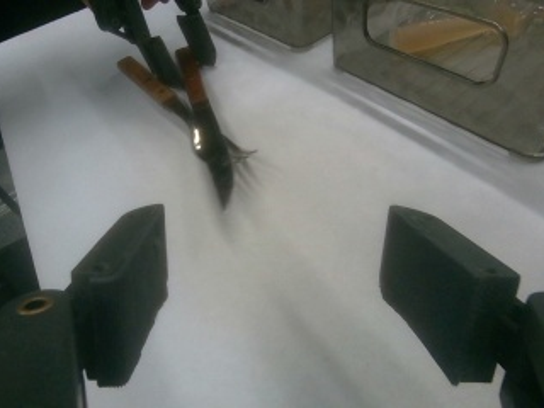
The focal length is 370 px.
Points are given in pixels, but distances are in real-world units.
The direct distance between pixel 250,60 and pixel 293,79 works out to 4.9 centimetres.
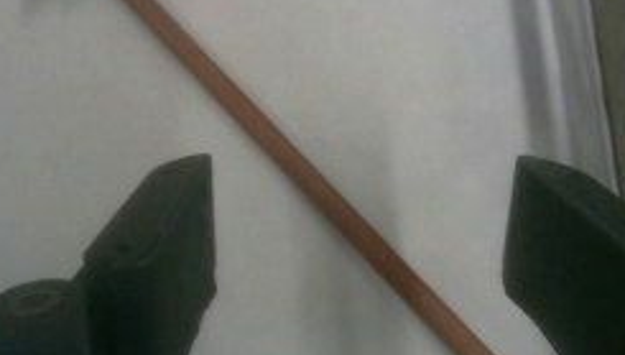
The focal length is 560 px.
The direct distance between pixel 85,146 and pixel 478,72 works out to 10.9 centimetres.
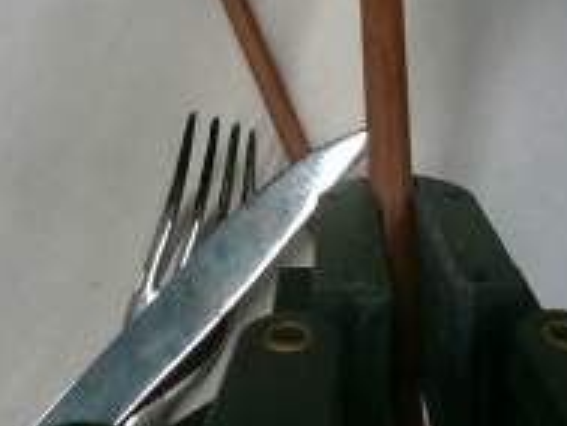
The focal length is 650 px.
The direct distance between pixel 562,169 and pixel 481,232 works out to 8.3 centimetres.
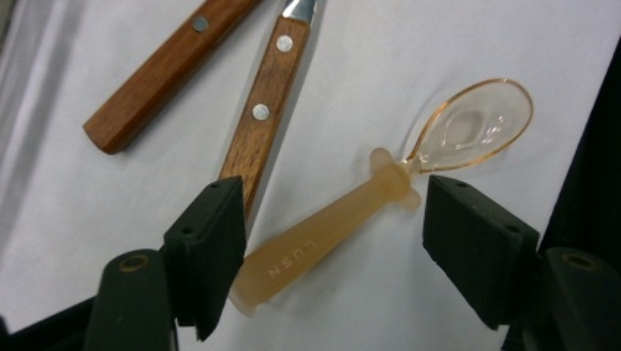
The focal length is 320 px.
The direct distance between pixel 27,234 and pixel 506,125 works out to 20.2 centimetres.
